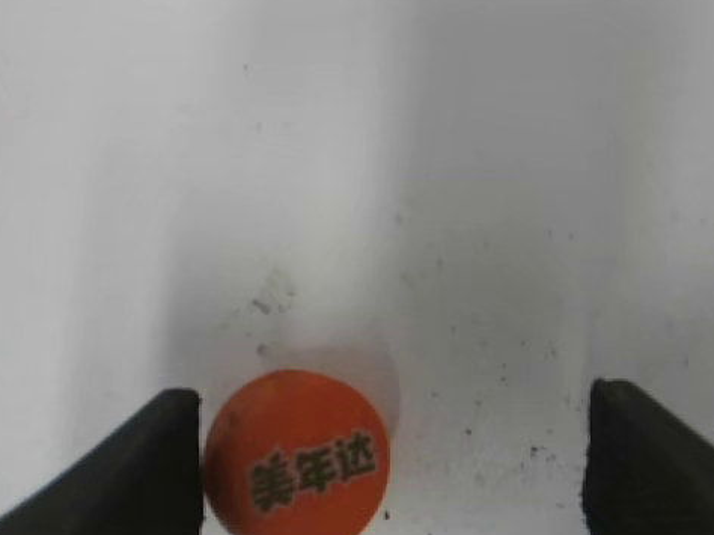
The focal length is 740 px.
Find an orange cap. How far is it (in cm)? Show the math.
Position in the image: (297, 454)
Opposite edges: (213, 422), (378, 504)
Size in the image = sqrt((378 - 213)^2 + (504 - 422)^2) = 184 px
Physical size: about 3.0 cm
Depth = focal length * physical size / size in the image = 740 * 3.0 / 184 = 12.1 cm
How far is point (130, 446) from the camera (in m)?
0.096
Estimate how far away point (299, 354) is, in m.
0.132
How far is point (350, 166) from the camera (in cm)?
12.9
